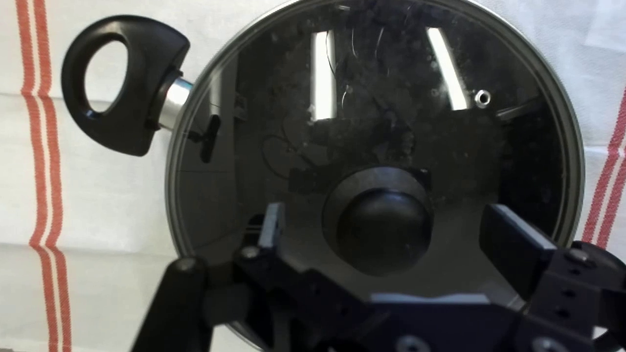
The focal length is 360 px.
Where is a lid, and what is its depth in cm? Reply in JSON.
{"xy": [379, 115], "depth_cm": 19.1}
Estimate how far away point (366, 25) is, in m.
0.187
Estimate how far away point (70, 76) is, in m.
0.200
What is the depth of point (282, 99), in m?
0.196
